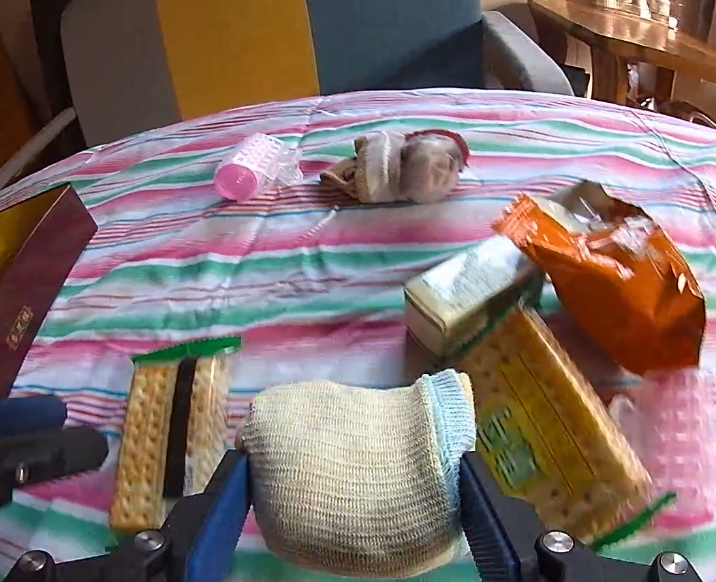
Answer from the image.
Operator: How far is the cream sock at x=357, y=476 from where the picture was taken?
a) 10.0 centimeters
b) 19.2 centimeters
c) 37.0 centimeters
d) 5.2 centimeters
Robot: a
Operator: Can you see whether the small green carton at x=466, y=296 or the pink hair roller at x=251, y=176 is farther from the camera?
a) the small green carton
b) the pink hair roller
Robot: b
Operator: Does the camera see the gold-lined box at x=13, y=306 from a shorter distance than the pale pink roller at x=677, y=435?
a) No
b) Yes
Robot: a
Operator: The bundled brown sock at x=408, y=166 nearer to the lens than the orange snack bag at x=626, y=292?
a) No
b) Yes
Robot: a
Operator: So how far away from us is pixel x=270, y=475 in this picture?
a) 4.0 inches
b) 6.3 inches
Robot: a
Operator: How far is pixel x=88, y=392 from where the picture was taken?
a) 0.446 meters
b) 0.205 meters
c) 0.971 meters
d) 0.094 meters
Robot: b
